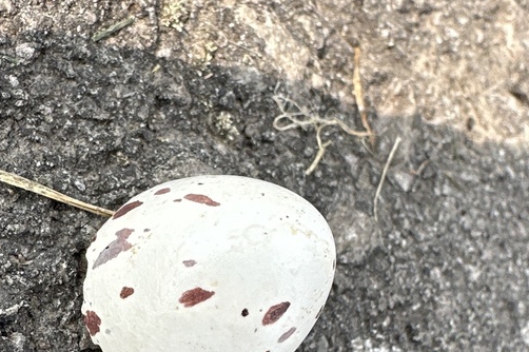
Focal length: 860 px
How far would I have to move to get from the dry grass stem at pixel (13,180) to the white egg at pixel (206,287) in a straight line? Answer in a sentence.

In the real scene, the dry grass stem at pixel (13,180) and the white egg at pixel (206,287) are separated by 2.2cm, point to point.

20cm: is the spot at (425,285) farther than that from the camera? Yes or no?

no

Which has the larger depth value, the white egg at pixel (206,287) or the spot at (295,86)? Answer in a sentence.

In this photo, of the white egg at pixel (206,287) and the spot at (295,86), the more distant one is the spot at (295,86).

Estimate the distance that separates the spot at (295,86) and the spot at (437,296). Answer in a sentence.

From the spot at (295,86) to the spot at (437,296) it is 2.7cm.

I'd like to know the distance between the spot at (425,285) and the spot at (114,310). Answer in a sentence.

The direct distance between the spot at (425,285) and the spot at (114,310) works out to 3.7cm.

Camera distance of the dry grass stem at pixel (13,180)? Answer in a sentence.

In this image, the depth of the dry grass stem at pixel (13,180) is roughly 8.1cm.

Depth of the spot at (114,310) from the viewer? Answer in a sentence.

The camera is separated from the spot at (114,310) by 7.4cm.

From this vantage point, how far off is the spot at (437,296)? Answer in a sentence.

The range from the camera to the spot at (437,296) is 9.3cm.

